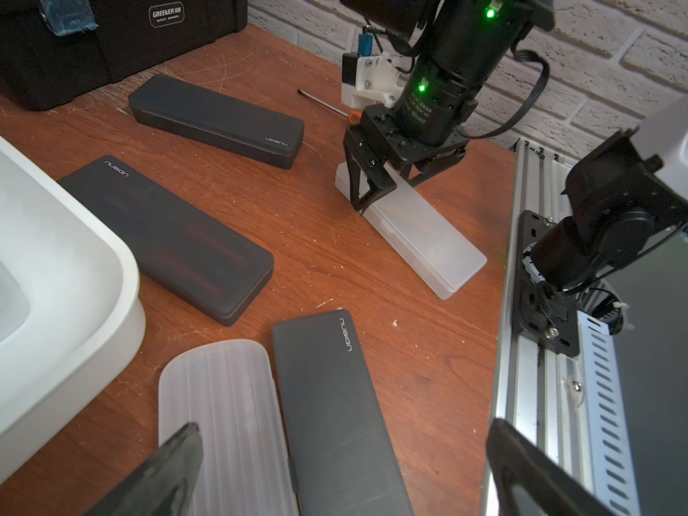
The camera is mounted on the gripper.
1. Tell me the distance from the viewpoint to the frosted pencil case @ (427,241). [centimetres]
32.4
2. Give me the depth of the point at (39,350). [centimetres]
20.4
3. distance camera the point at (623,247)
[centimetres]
26.3
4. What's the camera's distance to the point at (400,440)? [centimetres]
22.5
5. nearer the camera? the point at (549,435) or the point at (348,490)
point at (348,490)
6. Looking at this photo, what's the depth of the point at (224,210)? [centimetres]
31.3
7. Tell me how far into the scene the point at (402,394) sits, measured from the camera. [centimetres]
24.6
